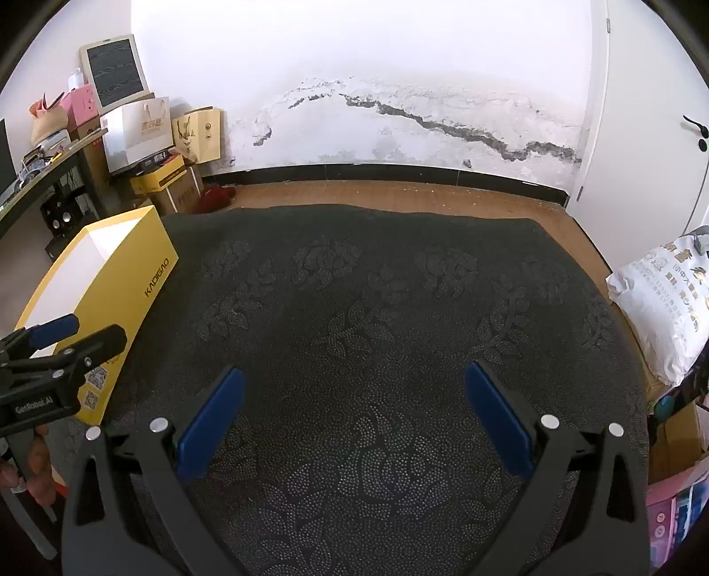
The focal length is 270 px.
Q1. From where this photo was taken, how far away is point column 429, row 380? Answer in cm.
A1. 24.4

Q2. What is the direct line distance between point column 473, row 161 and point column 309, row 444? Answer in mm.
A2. 1625

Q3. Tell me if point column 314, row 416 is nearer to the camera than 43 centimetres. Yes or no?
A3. yes

